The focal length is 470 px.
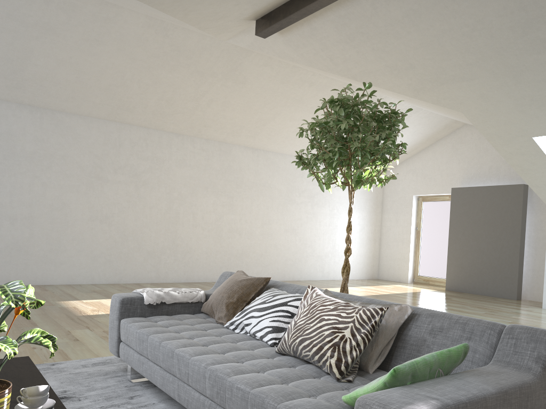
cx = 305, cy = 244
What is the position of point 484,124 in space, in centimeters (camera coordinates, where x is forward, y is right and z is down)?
(641, 243, -161)

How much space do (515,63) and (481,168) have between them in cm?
522

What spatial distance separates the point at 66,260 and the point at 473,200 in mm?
7808

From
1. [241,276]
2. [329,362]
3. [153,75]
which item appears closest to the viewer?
[329,362]

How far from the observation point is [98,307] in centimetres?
571

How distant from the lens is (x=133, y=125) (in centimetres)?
824

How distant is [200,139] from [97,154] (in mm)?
1918

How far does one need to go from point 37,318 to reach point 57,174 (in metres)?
3.49

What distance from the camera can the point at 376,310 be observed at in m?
2.05

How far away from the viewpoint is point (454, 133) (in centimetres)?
1068

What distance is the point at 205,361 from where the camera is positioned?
2124mm

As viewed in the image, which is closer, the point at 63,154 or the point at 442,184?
the point at 63,154

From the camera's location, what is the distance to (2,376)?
6.58 ft

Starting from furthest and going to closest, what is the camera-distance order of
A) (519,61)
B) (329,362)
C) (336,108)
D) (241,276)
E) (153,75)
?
(153,75) > (519,61) > (241,276) > (336,108) > (329,362)

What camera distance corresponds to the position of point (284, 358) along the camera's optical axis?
2.25 m

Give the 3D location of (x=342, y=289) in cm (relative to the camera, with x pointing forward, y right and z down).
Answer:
(323, 25, 32)

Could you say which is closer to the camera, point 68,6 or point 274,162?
point 68,6

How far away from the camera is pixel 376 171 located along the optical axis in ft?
10.1

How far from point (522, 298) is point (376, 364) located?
27.2 feet

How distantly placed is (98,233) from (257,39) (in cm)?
416

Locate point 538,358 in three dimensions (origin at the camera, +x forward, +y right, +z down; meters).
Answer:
(1.72, 0.84, 0.42)

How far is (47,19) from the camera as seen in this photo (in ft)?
19.0

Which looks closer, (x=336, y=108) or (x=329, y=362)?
(x=329, y=362)
